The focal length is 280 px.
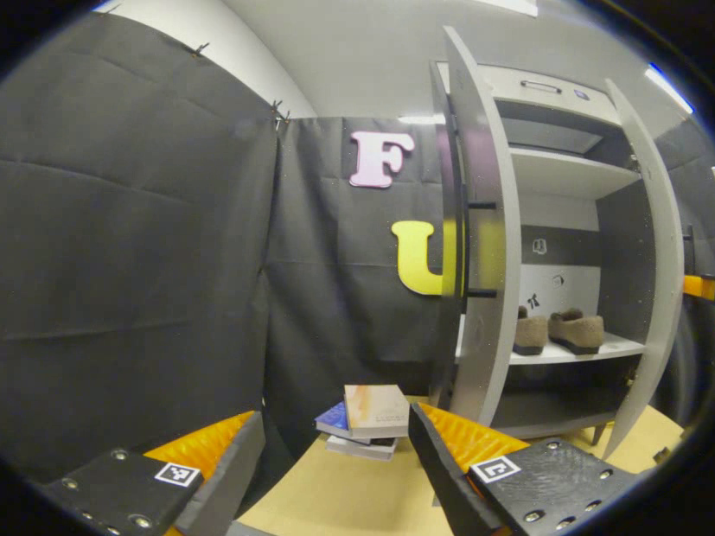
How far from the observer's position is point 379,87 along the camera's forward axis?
83.41 inches

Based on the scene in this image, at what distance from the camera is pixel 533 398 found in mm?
566

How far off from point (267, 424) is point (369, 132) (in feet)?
5.06

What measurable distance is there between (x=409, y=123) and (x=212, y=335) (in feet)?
4.20

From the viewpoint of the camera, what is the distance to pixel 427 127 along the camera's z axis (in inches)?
43.36

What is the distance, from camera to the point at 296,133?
1.10 meters

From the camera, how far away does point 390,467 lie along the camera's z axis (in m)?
0.50

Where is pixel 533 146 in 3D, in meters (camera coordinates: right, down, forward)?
(0.568, -0.430, 0.661)

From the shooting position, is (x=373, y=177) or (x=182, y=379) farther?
(x=373, y=177)

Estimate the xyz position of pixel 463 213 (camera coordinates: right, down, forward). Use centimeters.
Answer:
(19.1, -10.8, 45.9)

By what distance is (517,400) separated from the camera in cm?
56.7

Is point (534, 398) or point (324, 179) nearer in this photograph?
point (534, 398)

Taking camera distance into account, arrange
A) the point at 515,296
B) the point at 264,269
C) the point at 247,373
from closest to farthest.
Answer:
the point at 515,296
the point at 247,373
the point at 264,269

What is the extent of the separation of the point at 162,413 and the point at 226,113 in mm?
1163

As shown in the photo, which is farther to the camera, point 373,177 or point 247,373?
point 373,177

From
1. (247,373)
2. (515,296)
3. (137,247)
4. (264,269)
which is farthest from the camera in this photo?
(264,269)

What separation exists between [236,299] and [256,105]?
3.125 feet

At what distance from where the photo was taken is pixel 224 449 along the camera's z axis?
0.08m

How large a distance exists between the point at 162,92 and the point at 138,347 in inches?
32.62

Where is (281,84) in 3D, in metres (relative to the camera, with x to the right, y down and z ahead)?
(-0.551, -1.685, 1.695)

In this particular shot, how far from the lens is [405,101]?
232.7cm

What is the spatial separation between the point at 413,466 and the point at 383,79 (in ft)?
9.52

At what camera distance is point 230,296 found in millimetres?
846
